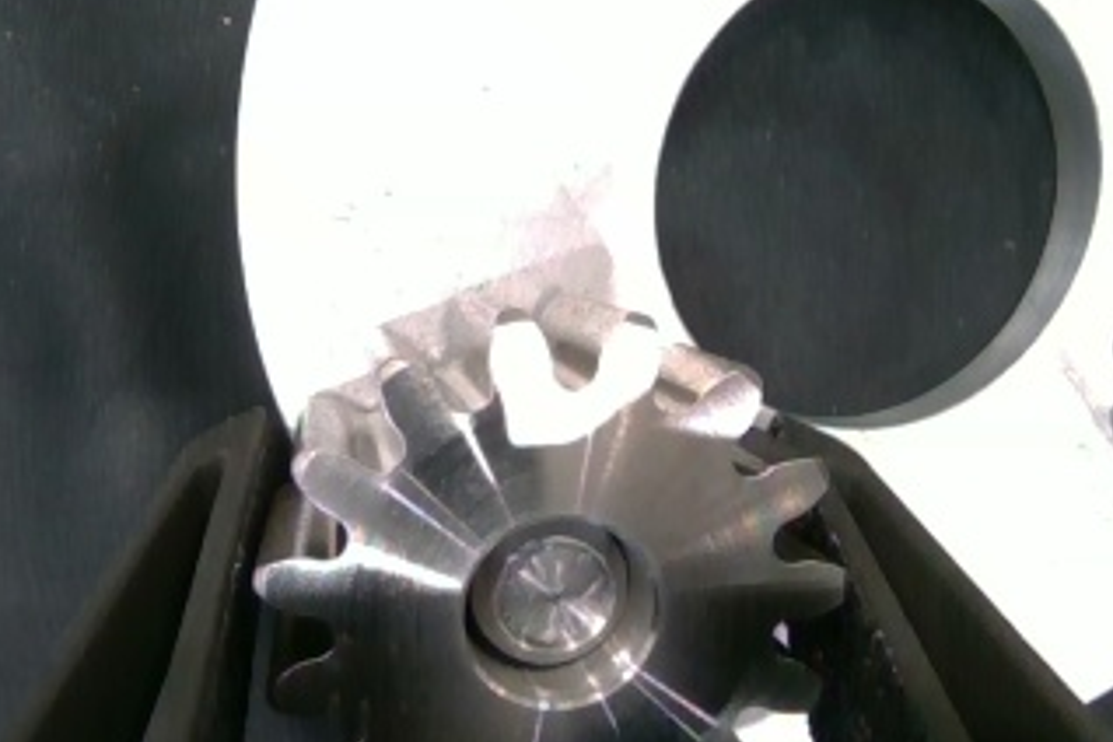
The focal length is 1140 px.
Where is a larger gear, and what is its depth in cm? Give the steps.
Location: (565, 589)
Edges: (285, 511), (786, 655)
Apparent span = sqrt((786 - 285)**2 + (655 - 511)**2) = 521 px
Actual span ~ 4.6 cm
Depth = focal length * actual span / apparent span = 1140 * 4.6 / 521 = 10.1 cm
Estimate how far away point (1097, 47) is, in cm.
12.4
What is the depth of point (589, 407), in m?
0.094
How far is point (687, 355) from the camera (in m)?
0.099
